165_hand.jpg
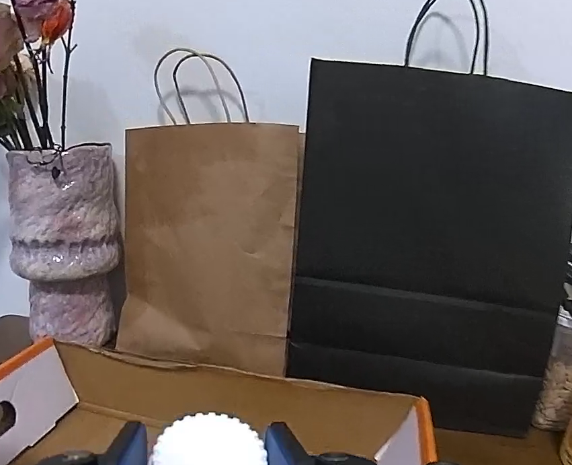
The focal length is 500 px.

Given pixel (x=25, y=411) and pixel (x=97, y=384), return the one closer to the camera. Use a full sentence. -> Between pixel (x=25, y=411) and pixel (x=97, y=384), the one closer to the camera is pixel (x=25, y=411).
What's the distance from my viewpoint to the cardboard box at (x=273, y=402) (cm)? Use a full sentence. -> The range from the camera to the cardboard box at (x=273, y=402) is 38.6cm.
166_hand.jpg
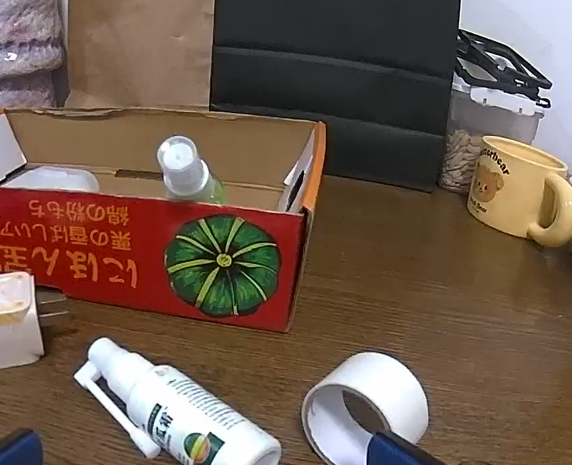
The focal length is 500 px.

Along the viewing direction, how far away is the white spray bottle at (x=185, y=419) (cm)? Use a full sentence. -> Looking through the camera, the white spray bottle at (x=185, y=419) is about 17.1cm away.
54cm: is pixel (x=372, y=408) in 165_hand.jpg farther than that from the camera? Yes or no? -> no
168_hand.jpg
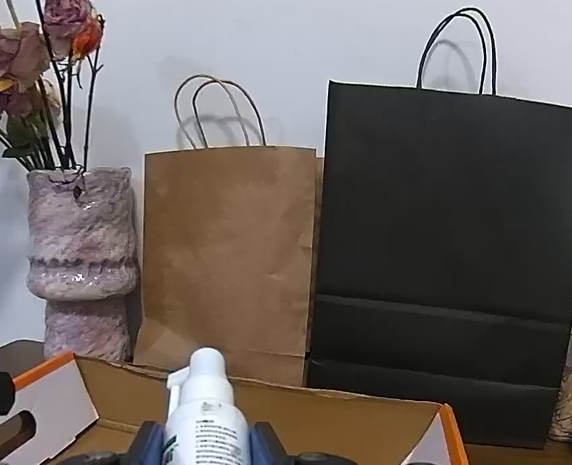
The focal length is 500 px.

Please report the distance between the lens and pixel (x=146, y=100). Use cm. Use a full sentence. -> Judging by eye, pixel (x=146, y=100) is 60.9cm from the camera.
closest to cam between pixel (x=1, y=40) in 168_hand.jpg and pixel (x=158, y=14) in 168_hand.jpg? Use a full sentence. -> From the camera's viewpoint, the closer of pixel (x=1, y=40) in 168_hand.jpg and pixel (x=158, y=14) in 168_hand.jpg is pixel (x=1, y=40) in 168_hand.jpg.
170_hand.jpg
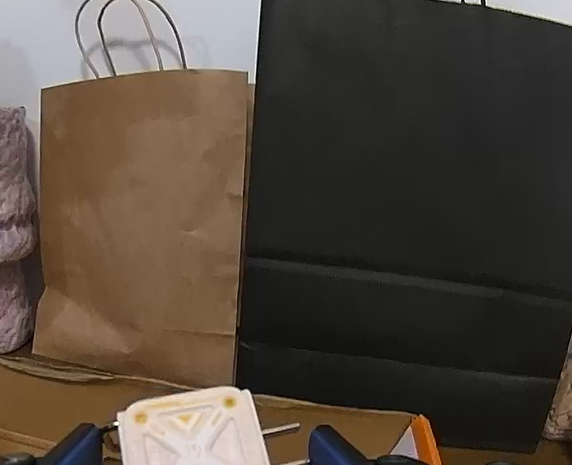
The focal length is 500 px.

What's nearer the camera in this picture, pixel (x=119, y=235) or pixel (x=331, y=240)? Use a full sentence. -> Weighing pixel (x=119, y=235) against pixel (x=331, y=240) for camera distance, the nearer is pixel (x=331, y=240).
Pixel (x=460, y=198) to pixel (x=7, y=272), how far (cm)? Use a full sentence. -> The segment joining pixel (x=460, y=198) and pixel (x=7, y=272) has a length of 40.4cm.
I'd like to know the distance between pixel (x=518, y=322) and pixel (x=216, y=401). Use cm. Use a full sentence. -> Pixel (x=518, y=322) and pixel (x=216, y=401) sit about 28.0cm from each other.
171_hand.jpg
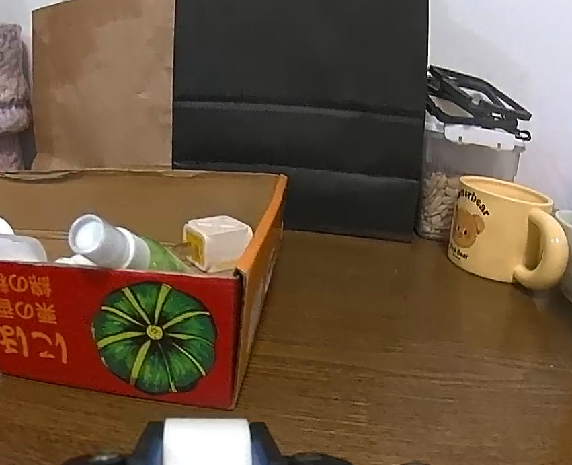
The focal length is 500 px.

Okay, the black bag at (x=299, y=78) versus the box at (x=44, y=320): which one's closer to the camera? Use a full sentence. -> Checking the black bag at (x=299, y=78) against the box at (x=44, y=320), the one with less depth is the box.
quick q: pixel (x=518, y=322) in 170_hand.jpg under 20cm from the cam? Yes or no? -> no
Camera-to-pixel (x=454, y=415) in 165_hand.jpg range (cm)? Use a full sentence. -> The range from the camera to pixel (x=454, y=415) in 165_hand.jpg is 44.5cm.
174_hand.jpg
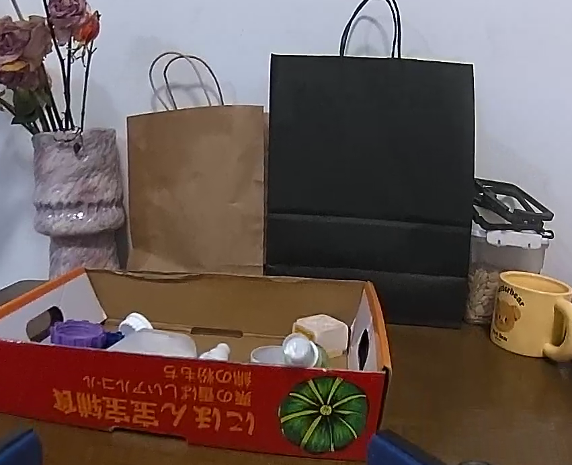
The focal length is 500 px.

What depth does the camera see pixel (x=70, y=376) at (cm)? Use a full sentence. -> The range from the camera to pixel (x=70, y=376) is 32.7cm.
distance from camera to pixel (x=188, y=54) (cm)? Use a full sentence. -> The scene depth at pixel (x=188, y=54) is 71.4cm.
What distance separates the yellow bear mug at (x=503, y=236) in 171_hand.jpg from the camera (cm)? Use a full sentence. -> The photo places the yellow bear mug at (x=503, y=236) in 171_hand.jpg at a depth of 41.8cm.
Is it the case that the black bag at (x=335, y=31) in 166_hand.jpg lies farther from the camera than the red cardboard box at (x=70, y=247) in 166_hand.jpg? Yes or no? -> yes
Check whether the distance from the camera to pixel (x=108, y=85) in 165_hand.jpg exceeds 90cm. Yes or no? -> no
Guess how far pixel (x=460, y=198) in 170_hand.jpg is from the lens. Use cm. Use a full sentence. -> From where the picture was taken, pixel (x=460, y=198) in 170_hand.jpg is about 33.3cm away.
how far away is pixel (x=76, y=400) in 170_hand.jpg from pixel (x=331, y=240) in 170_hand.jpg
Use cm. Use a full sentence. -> A straight line from pixel (x=331, y=240) in 170_hand.jpg to pixel (x=76, y=400) in 170_hand.jpg would be 20.3cm long.
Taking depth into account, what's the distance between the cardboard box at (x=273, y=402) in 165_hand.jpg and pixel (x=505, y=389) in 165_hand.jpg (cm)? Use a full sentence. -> Pixel (x=505, y=389) in 165_hand.jpg lies at a distance from the cardboard box at (x=273, y=402) in 165_hand.jpg of about 22.9cm.
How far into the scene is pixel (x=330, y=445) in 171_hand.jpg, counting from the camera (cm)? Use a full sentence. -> The range from the camera to pixel (x=330, y=445) in 171_hand.jpg is 21.3cm.
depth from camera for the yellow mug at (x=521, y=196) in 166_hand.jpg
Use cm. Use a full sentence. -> The depth of the yellow mug at (x=521, y=196) in 166_hand.jpg is 44.5cm.
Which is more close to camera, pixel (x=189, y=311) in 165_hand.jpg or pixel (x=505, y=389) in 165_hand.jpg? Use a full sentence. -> Measured from the camera, the closer of pixel (x=189, y=311) in 165_hand.jpg and pixel (x=505, y=389) in 165_hand.jpg is pixel (x=505, y=389) in 165_hand.jpg.
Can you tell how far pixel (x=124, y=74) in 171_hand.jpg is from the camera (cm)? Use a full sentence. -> Pixel (x=124, y=74) in 171_hand.jpg lies at roughly 54.0cm from the camera.
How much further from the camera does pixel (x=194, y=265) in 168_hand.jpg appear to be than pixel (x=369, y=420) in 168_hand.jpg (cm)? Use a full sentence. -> The depth of pixel (x=194, y=265) in 168_hand.jpg exceeds that of pixel (x=369, y=420) in 168_hand.jpg by 17.4cm.
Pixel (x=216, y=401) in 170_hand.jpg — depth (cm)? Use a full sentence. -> Pixel (x=216, y=401) in 170_hand.jpg sits 13.4cm from the camera.
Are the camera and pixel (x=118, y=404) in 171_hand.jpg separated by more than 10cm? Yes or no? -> yes
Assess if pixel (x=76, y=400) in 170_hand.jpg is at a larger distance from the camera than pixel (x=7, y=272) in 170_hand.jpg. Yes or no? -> no
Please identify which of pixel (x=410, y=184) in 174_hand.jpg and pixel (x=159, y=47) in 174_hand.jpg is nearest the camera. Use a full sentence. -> Comparing pixel (x=410, y=184) in 174_hand.jpg with pixel (x=159, y=47) in 174_hand.jpg, the nearer to the camera is pixel (x=410, y=184) in 174_hand.jpg.
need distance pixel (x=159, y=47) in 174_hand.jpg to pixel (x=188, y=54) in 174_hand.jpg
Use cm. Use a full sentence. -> From pixel (x=159, y=47) in 174_hand.jpg to pixel (x=188, y=54) in 174_hand.jpg it is 4.9cm.
